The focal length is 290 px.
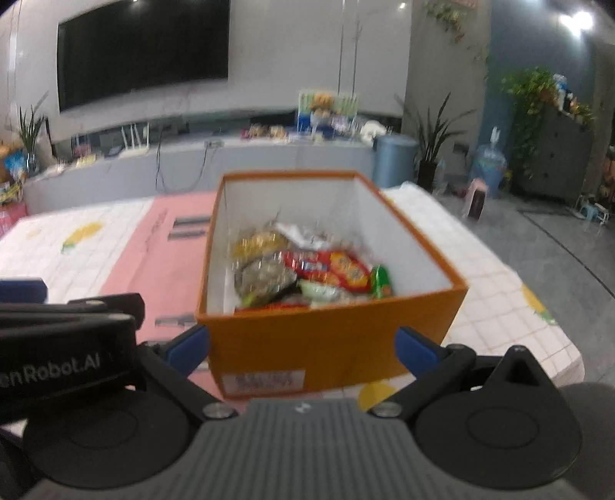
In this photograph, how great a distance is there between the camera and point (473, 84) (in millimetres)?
1654

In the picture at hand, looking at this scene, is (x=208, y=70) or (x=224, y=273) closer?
(x=224, y=273)

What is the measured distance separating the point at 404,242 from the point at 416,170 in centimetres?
178.4

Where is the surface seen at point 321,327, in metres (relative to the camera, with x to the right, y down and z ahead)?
(0.011, 0.045, 0.191)

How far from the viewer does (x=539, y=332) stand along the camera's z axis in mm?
299

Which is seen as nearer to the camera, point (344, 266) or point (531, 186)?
point (344, 266)

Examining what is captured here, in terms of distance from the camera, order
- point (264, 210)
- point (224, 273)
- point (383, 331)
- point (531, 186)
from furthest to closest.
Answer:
point (531, 186) > point (264, 210) > point (224, 273) > point (383, 331)

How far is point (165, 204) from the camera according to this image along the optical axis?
575 mm

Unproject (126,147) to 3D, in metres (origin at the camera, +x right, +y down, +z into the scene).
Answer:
(-1.169, -0.743, 1.513)

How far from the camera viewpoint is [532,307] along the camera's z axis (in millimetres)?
343

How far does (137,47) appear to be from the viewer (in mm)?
1131

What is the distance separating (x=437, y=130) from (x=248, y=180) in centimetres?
174.8

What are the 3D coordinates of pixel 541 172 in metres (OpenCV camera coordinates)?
(2.134, -0.794, 1.856)

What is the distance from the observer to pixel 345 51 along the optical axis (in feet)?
4.84

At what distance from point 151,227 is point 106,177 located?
54.52 inches

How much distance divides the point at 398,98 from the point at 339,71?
46.3 centimetres

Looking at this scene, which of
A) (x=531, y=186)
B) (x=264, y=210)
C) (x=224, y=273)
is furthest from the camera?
(x=531, y=186)

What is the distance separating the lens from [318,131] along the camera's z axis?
162.3 centimetres

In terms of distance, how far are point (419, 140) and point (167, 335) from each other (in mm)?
2054

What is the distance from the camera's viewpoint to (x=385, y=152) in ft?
4.88

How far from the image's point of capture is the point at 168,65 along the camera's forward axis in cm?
126.4

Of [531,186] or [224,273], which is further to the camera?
[531,186]

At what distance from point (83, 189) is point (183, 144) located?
74.0 cm
